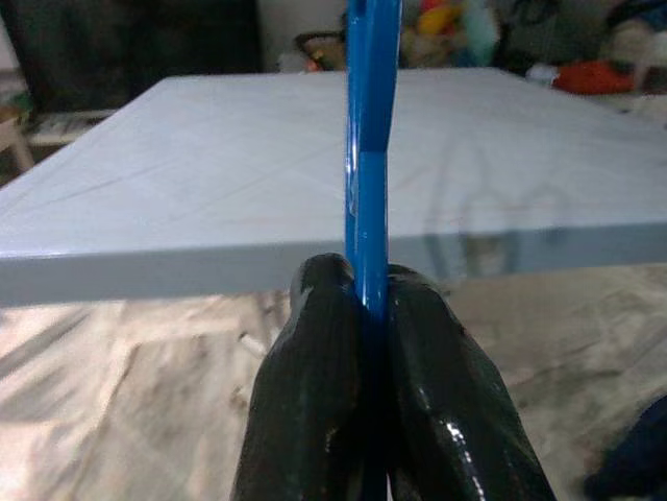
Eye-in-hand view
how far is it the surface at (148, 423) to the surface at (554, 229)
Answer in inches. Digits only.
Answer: 38.9
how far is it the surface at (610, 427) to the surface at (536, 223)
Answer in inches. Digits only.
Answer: 35.5
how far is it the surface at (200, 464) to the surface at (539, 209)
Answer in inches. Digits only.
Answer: 34.1
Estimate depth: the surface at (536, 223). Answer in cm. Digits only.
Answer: 30.1
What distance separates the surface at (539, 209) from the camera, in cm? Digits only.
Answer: 32.4
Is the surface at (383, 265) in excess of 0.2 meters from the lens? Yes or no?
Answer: No.
